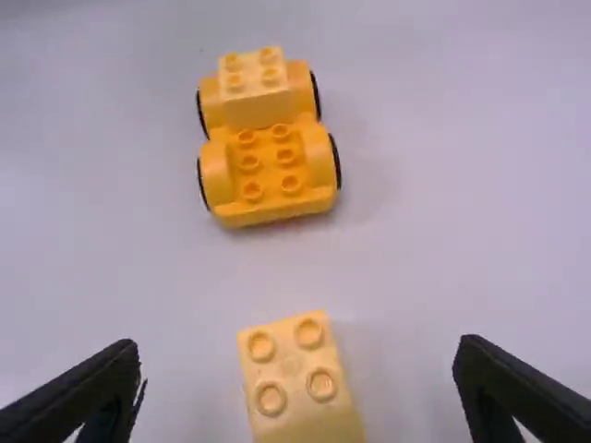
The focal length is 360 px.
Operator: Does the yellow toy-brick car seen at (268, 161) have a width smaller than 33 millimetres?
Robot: no
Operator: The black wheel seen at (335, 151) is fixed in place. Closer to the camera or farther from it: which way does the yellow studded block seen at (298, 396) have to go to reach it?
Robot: farther
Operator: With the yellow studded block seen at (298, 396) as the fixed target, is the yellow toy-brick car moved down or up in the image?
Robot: down
